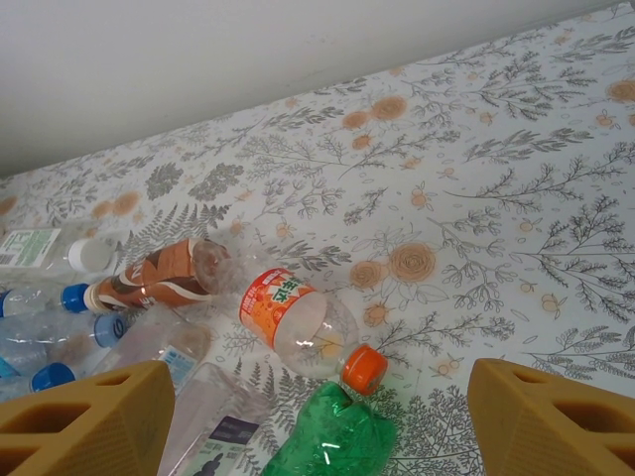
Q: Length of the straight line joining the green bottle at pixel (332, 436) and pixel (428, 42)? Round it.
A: 19 inches
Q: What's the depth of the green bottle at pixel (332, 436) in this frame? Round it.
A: 9 inches
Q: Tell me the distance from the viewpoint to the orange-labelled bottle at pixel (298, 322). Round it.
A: 11 inches
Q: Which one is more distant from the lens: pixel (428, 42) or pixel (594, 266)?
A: Pixel (428, 42)
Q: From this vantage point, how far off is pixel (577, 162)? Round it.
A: 13 inches
